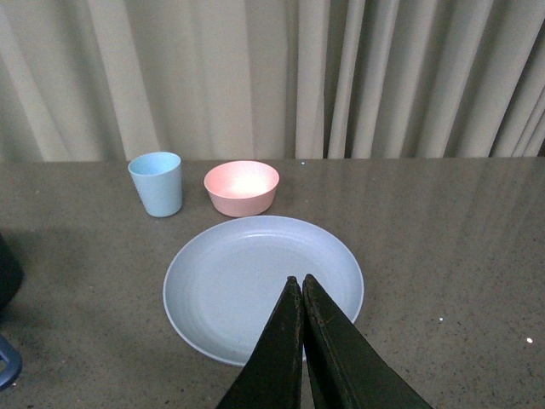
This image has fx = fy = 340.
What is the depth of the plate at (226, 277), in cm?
39.0
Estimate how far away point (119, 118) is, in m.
0.649
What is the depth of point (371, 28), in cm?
56.6
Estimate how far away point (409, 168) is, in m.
0.672
